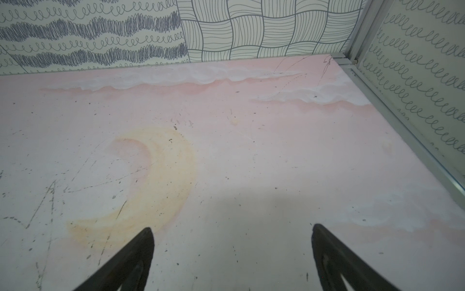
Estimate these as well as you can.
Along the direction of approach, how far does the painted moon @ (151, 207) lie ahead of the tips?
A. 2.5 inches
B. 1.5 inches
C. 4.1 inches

A

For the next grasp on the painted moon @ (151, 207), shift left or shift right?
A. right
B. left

B

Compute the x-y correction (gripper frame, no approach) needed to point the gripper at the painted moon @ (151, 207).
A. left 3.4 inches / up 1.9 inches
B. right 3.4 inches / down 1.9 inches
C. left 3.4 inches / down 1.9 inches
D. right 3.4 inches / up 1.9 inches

C

